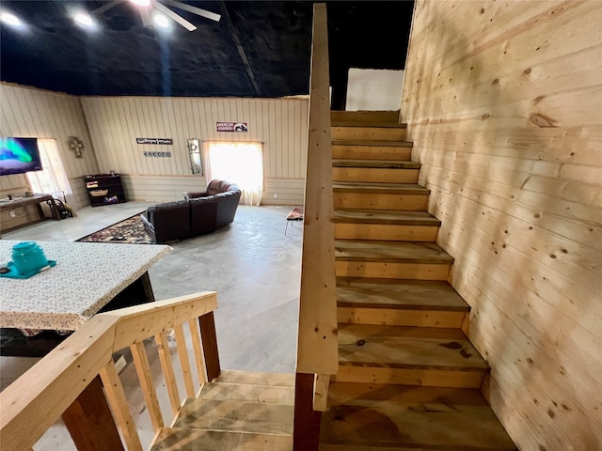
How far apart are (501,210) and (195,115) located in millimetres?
7460

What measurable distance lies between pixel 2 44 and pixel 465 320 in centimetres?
886

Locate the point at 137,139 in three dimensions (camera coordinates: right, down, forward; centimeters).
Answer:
(-484, -255, 697)

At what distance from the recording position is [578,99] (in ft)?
2.78

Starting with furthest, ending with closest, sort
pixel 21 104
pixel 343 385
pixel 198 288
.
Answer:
pixel 21 104 → pixel 198 288 → pixel 343 385

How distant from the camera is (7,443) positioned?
48cm

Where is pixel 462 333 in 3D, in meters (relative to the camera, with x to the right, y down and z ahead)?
(0.97, 0.65, 1.42)

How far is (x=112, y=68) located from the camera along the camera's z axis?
5516 millimetres

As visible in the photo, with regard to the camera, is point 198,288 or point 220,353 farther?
point 198,288

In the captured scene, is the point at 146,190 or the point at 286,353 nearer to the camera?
the point at 286,353

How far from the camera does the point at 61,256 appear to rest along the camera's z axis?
7.07 ft

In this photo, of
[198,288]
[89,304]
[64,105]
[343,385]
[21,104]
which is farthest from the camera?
[64,105]

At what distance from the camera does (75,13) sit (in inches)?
145

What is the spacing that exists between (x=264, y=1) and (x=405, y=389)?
195 inches

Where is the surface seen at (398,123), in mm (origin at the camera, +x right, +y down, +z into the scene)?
(1082, -1135, 2611)

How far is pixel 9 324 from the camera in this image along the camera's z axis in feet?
4.90

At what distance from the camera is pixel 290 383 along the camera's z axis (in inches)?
69.9

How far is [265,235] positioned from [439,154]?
3831mm

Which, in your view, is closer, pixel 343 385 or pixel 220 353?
pixel 343 385

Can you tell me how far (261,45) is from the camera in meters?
4.54

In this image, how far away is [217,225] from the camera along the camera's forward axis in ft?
17.0

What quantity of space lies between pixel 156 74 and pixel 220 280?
18.8ft

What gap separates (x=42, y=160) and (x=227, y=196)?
15.7ft
